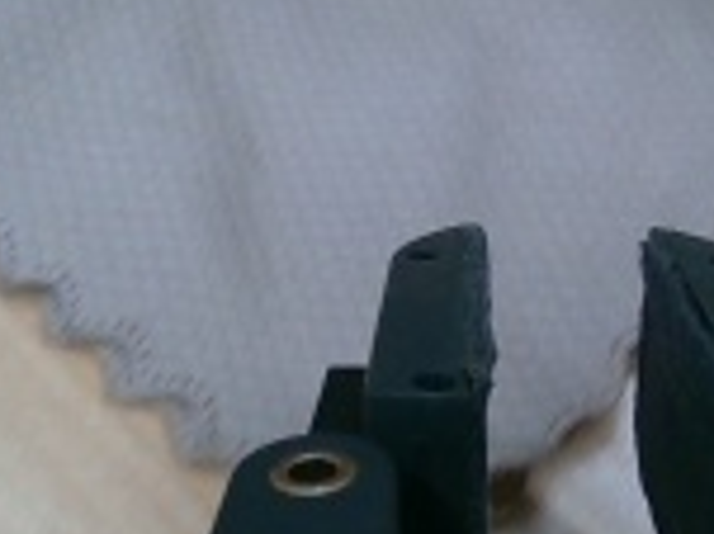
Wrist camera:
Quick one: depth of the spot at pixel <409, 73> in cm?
Approx. 17 cm.
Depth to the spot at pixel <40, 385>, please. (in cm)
Approx. 14 cm.
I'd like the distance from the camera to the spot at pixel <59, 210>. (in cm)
Approx. 16 cm.
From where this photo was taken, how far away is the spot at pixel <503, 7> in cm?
Approx. 17 cm.
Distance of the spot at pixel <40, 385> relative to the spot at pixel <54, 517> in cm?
Approx. 2 cm.
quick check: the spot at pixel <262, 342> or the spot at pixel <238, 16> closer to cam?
The spot at pixel <262, 342>.
